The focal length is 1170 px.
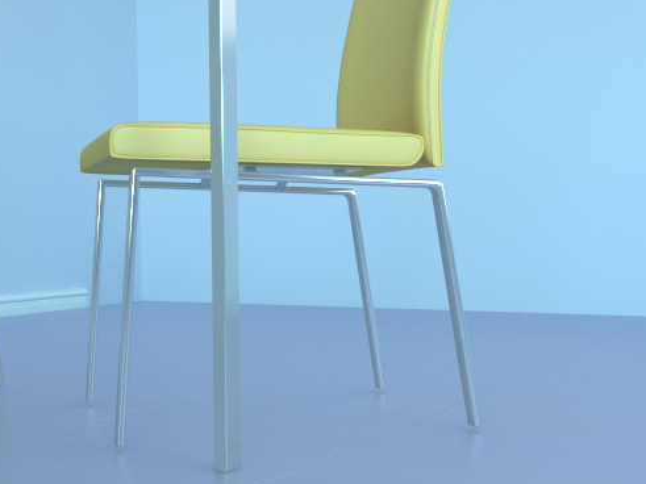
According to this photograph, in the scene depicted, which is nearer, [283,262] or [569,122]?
[569,122]

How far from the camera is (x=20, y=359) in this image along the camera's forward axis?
7.43ft

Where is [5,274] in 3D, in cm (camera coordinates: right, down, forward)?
(-94, 9, 340)

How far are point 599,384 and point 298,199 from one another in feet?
6.44

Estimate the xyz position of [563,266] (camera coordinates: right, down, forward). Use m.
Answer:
(0.68, 0.07, 3.35)

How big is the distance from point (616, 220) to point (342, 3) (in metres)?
1.07

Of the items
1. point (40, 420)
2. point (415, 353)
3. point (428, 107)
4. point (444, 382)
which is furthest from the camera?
point (415, 353)

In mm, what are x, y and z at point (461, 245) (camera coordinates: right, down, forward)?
(406, 12, 3490)

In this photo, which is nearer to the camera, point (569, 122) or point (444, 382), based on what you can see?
point (444, 382)

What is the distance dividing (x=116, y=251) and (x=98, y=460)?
8.78ft

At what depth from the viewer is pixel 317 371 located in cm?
207

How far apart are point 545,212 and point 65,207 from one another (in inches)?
57.8

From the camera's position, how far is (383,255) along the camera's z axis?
3608mm

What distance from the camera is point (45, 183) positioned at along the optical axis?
11.7ft

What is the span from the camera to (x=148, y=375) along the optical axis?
202 centimetres

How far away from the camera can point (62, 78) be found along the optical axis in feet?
12.0

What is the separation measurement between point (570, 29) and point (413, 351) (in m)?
1.34

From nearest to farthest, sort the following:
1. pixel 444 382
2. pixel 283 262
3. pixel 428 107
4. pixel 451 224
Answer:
pixel 428 107 → pixel 444 382 → pixel 451 224 → pixel 283 262

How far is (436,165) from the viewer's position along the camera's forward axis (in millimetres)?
1456

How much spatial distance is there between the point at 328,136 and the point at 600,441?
488mm

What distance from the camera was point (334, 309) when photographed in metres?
3.55

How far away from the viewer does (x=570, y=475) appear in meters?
1.21
